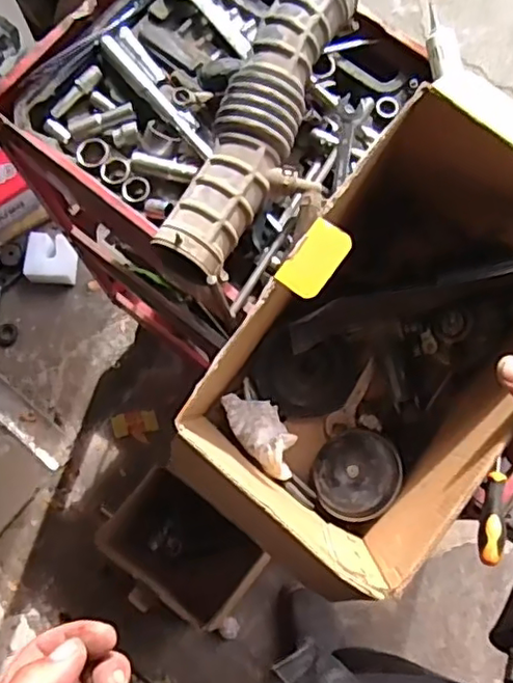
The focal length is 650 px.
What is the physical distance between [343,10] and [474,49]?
1.204 metres

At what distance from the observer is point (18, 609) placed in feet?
4.306

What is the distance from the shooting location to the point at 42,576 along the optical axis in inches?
52.40

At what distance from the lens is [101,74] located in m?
0.764

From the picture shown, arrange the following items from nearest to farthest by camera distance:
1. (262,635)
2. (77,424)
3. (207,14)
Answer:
(207,14) → (262,635) → (77,424)

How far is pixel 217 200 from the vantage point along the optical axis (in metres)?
0.617

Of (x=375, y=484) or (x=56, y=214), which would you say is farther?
(x=56, y=214)

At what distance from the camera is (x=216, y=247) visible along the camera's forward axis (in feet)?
2.001

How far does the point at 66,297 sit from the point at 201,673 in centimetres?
86.0

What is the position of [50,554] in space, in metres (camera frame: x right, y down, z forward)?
(-0.429, 0.444, 1.340)

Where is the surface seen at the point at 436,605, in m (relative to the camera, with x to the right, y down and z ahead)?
(0.367, 0.538, 1.315)

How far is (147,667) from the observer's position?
1.313 m

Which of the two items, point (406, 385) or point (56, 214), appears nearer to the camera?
point (406, 385)

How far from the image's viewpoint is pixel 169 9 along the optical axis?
0.792 m

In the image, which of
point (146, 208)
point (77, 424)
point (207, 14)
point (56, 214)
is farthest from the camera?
point (77, 424)

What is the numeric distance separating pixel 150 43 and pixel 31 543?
1.031 meters

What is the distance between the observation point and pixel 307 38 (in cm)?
64.7

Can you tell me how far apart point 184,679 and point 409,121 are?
1.194m

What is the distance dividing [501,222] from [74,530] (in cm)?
112.2

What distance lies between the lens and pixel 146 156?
0.721 metres

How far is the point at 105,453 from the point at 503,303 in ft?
3.378

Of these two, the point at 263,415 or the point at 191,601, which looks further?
the point at 191,601

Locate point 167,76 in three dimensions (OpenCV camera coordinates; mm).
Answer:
(-104, -311, 762)
